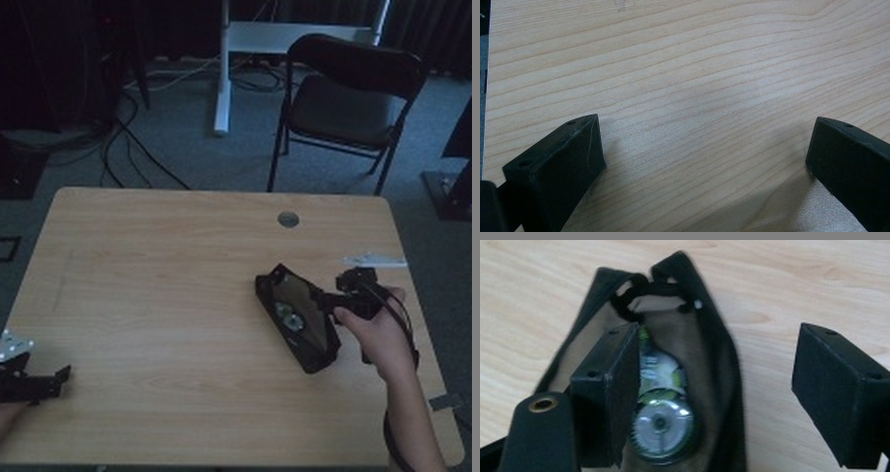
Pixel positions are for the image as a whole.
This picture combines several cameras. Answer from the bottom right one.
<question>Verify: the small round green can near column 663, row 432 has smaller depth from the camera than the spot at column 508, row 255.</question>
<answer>yes</answer>
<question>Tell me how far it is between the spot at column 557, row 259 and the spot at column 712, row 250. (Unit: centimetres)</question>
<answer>15.3</answer>
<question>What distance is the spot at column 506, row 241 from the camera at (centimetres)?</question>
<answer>32.4</answer>
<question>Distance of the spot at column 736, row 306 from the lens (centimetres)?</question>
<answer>25.0</answer>
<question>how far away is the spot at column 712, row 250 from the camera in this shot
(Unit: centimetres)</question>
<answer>28.1</answer>
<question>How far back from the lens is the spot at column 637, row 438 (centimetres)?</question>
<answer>20.0</answer>
